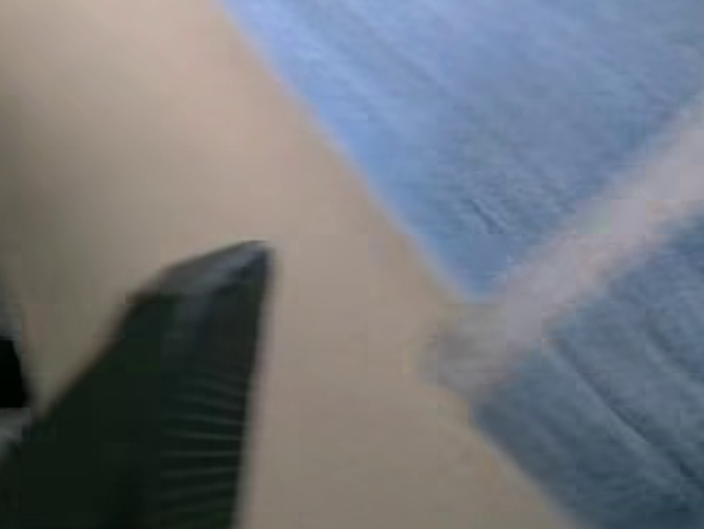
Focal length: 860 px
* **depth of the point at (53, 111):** 0.247 metres.
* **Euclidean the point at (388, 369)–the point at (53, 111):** 0.140 metres.
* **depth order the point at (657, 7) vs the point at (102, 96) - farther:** The point at (102, 96).
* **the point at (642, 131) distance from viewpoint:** 0.144 metres.
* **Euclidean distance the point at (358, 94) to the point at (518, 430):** 0.080 metres.
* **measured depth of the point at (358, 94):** 0.182 metres.
